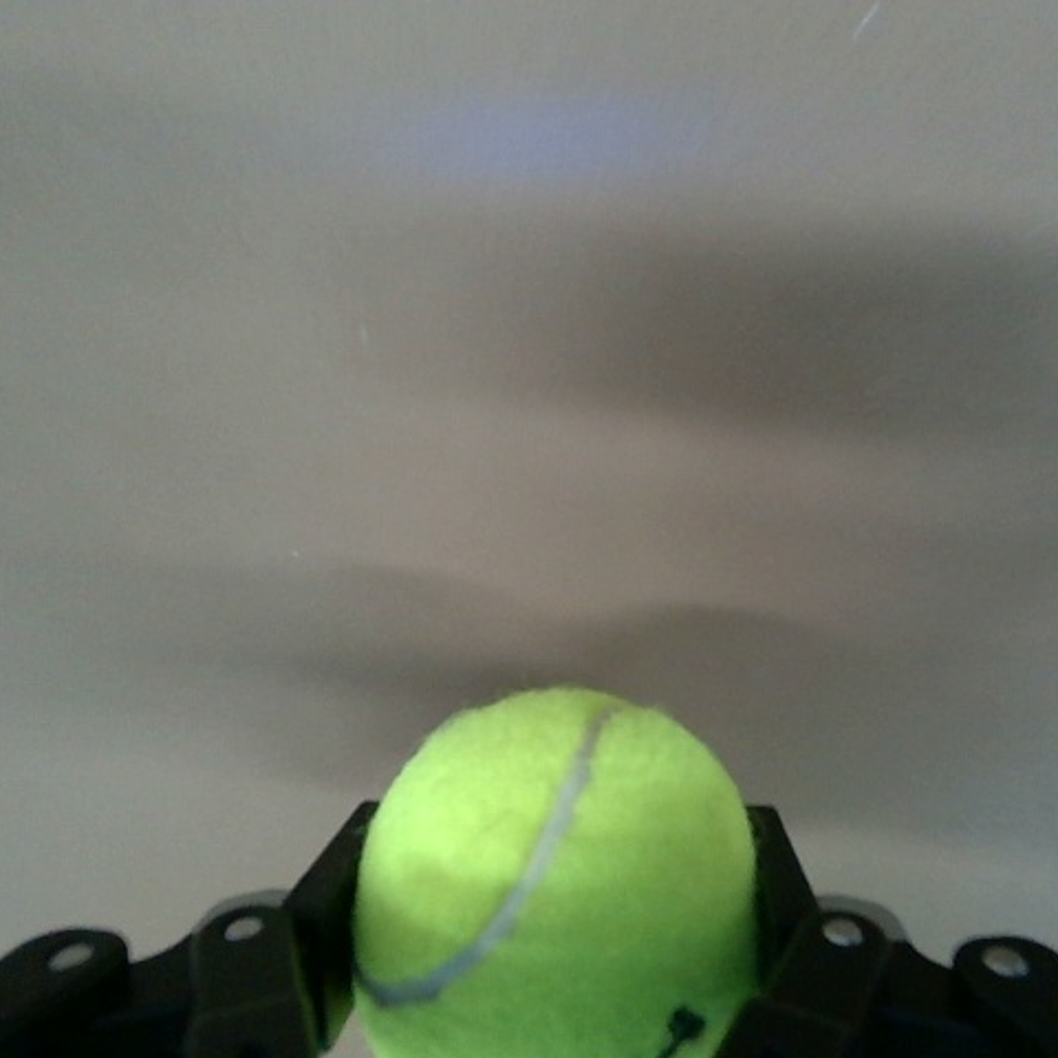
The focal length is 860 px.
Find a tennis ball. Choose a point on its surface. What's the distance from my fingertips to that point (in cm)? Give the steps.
Where the fingertips would meet: pixel (573, 843), depth ~ 16.4 cm
Tennis ball: pixel (558, 898), depth ~ 10.8 cm
Ahead = object depth - fingertip depth = 10.8 - 16.4 = -5.6 cm
Right of the fingertips ~ 0.2 cm
Down from the fingertips ~ -1.3 cm
Total distance = sqrt(ahead**2 + right**2 + down**2) = sqrt((-5.6)**2 + 0.2**2 + (-1.3)**2) = 5.8 cm
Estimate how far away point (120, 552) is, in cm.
17.5
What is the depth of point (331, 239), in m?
0.143
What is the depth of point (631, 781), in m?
0.118
